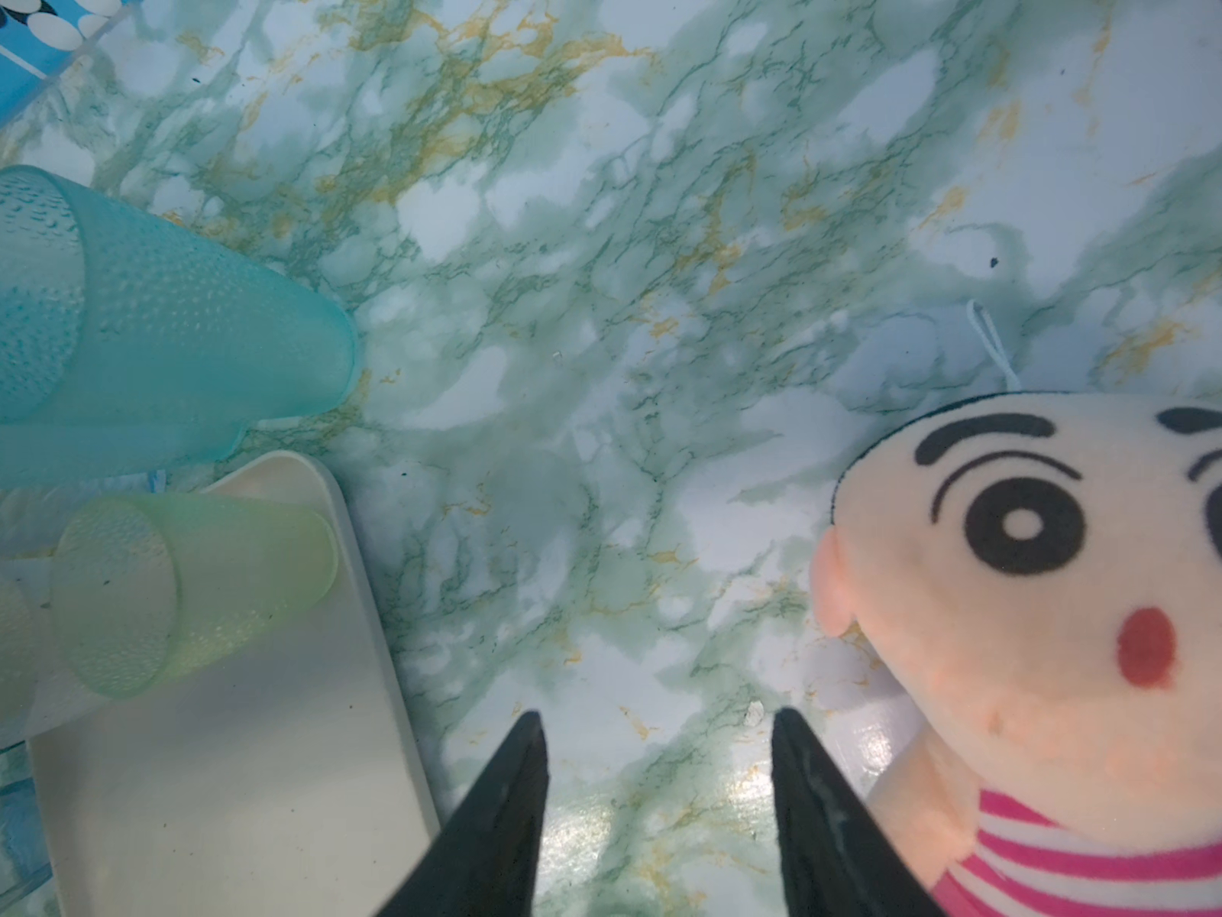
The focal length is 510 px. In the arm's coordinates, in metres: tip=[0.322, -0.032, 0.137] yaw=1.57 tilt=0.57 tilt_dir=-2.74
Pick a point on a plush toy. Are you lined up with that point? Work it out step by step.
Plush toy: pixel (1081, 562)
Going straight down, the gripper lands at: (725, 588)
Error right in the image ≈ 0.086 m
Error up in the image ≈ 0.027 m
Image right, in the arm's axes = (cos(yaw), sin(yaw)) = (cos(1.57), sin(1.57)) = (0.001, 1.000)
Image up, in the arm's axes = (-sin(yaw), cos(yaw)) = (-1.000, 0.001)
Move = error right * image right + error up * image up = 0.086 * (0.001, 1.000) + 0.027 * (-1.000, 0.001) = (-0.027, 0.086) m
Target = tip + move = (0.322, -0.032) + (-0.027, 0.086) = (0.295, 0.054) m
Distance to move = sqrt((-0.027)^2 + 0.086^2) = 0.090 m
Lined up (within 0.02 m)? 0.090 >= 0.02, so no
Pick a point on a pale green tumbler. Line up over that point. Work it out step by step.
Pale green tumbler: pixel (180, 575)
Going straight down, the gripper lands at: (725, 588)
Error right in the image ≈ -0.193 m
Error up in the image ≈ 0.012 m
Image right, in the arm's axes = (cos(yaw), sin(yaw)) = (cos(1.57), sin(1.57)) = (0.001, 1.000)
Image up, in the arm's axes = (-sin(yaw), cos(yaw)) = (-1.000, 0.001)
Move = error right * image right + error up * image up = -0.193 * (0.001, 1.000) + 0.012 * (-1.000, 0.001) = (-0.012, -0.193) m
Target = tip + move = (0.322, -0.032) + (-0.012, -0.193) = (0.310, -0.225) m
Distance to move = sqrt((-0.012)^2 + (-0.193)^2) = 0.193 m
Lined up before the move (within 0.02 m)? 0.193 >= 0.02, so no
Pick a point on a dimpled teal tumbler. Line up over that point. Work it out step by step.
Dimpled teal tumbler: pixel (104, 319)
Going straight down, the gripper lands at: (725, 588)
Error right in the image ≈ -0.184 m
Error up in the image ≈ 0.093 m
Image right, in the arm's axes = (cos(yaw), sin(yaw)) = (cos(1.57), sin(1.57)) = (0.001, 1.000)
Image up, in the arm's axes = (-sin(yaw), cos(yaw)) = (-1.000, 0.001)
Move = error right * image right + error up * image up = -0.184 * (0.001, 1.000) + 0.093 * (-1.000, 0.001) = (-0.093, -0.184) m
Target = tip + move = (0.322, -0.032) + (-0.093, -0.184) = (0.229, -0.216) m
Distance to move = sqrt((-0.093)^2 + (-0.184)^2) = 0.206 m
Lined up before the move (within 0.02 m)? 0.206 >= 0.02, so no
